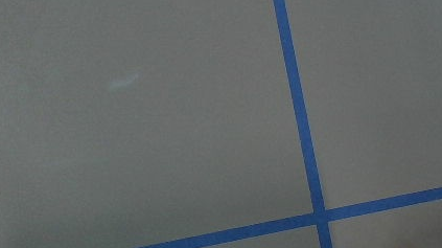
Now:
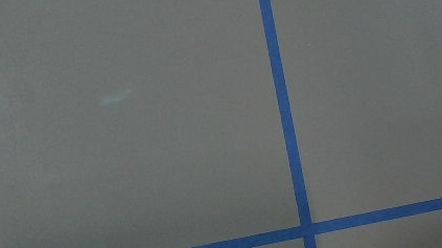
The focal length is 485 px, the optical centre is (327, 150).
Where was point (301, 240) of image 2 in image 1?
[314, 227]
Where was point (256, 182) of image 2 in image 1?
[268, 168]
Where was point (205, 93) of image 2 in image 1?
[215, 77]
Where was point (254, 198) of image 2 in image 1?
[266, 184]
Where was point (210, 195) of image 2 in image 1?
[221, 181]
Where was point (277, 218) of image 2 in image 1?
[290, 204]
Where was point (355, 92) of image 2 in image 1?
[369, 76]
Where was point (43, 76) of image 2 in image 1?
[49, 60]
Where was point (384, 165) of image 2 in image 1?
[398, 151]
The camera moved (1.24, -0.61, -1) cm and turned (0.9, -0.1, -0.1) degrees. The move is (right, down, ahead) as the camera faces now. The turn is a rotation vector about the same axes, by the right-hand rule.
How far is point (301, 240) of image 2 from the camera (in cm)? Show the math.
Match in image 1: (314, 227)
Lens distortion: small
Corrected for the turn = (314, 227) rotated by (-0.9, 0.1, 0.1) degrees = (315, 235)
Disparity in x = 315 - 301 = 14 px
Pixels from centre = 315 - 327 = -12 px
Depth = (focal length · move right - pixels from centre · move ahead) / disparity = (485 · 1.24 - (-12) · (-1)) / 14 = (601.4 - 12) / 14 = 589.4 / 14 = 42.1 cm
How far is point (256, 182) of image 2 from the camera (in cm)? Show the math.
Match in image 1: (268, 168)
Lens distortion: small
Corrected for the turn = (268, 168) rotated by (-0.9, 0.1, 0.1) degrees = (269, 176)
Disparity in x = 269 - 256 = 13 px
Pixels from centre = 269 - 327 = -58 px
Depth = (focal length · move right - pixels from centre · move ahead) / disparity = (485 · 1.24 - (-58) · (-1)) / 13 = (601.4 - 58) / 13 = 543.4 / 13 = 41.8 cm
